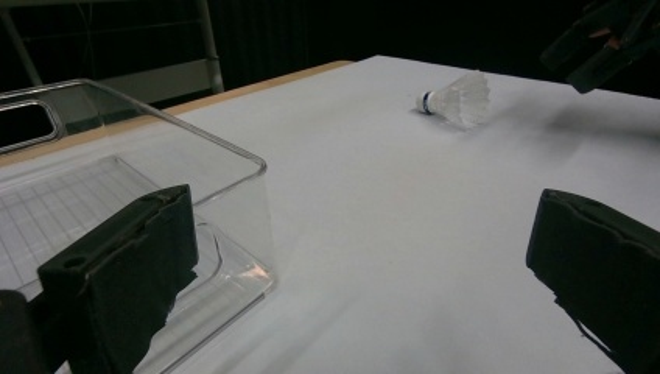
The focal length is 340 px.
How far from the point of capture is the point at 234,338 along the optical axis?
16.8 centimetres

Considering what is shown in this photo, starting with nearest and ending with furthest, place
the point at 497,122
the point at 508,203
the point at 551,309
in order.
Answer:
1. the point at 551,309
2. the point at 508,203
3. the point at 497,122

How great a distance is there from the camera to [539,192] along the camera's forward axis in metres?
0.277

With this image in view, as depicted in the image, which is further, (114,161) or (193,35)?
(193,35)

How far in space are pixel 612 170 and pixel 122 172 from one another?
0.449 metres

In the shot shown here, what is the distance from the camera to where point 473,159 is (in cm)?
32.5

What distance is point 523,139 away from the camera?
14.23 inches

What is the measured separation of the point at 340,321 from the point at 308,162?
0.174m

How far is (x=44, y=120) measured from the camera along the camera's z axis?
32.0 cm

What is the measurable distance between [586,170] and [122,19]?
5.624 ft

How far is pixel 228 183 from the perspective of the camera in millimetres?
189

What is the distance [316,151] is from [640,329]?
294mm

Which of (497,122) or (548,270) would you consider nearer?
(548,270)

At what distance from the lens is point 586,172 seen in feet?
0.996

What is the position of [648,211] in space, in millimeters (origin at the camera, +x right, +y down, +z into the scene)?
(242, 18, 255)

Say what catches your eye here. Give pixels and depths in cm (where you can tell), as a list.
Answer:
- clear plastic container (195, 128)
- white shuttlecock (459, 98): 37.9 cm

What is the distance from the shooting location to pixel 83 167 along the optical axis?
31.5 cm

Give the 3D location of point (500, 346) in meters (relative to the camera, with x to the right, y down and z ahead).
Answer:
(0.084, 0.078, 0.165)
